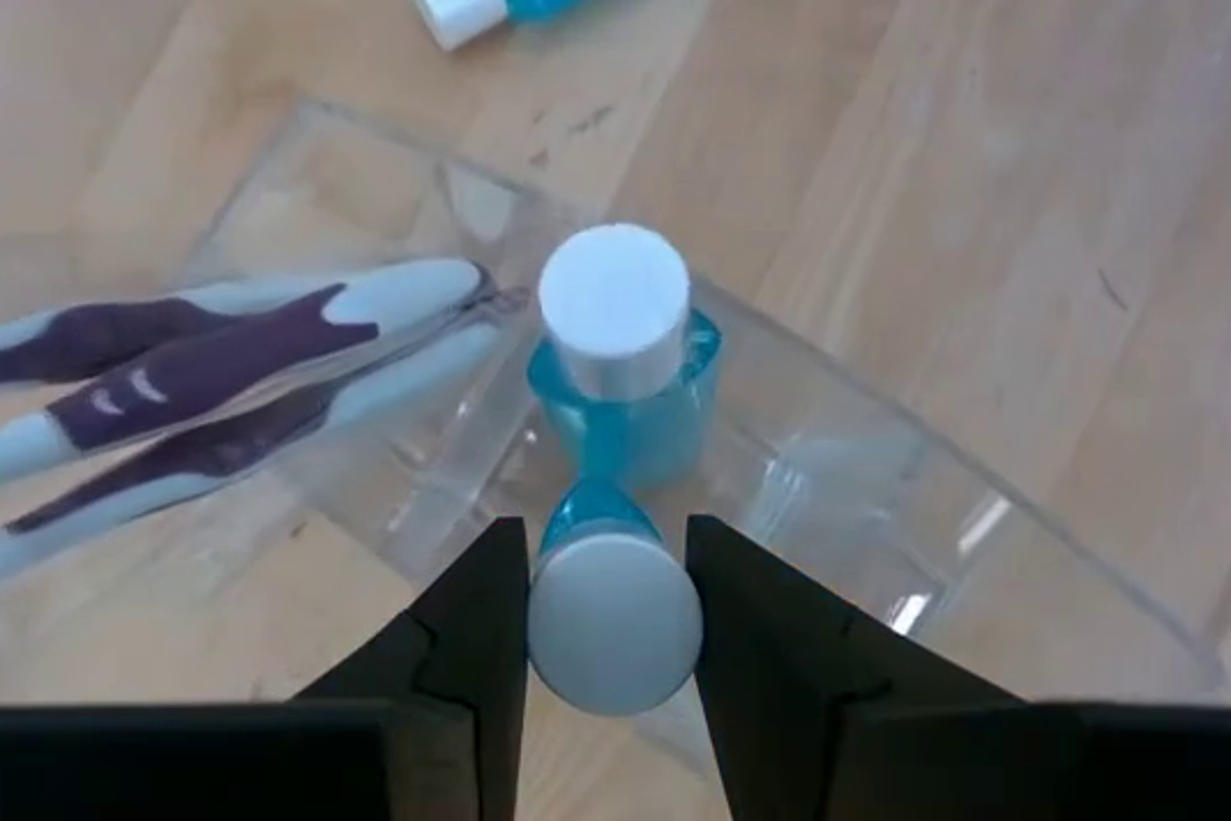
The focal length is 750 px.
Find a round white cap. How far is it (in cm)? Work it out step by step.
Position in the image: (612, 600)
Edge pixels: (615, 533), (615, 716)
Span in pixels = 716 - 533 = 183 px
Real span ~ 2.3 cm
Distance = focal length * real span / span in pixels = 750 * 2.3 / 183 = 9.4 cm
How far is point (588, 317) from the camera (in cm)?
12.6
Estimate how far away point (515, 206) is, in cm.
20.9
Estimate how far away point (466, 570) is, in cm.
8.6
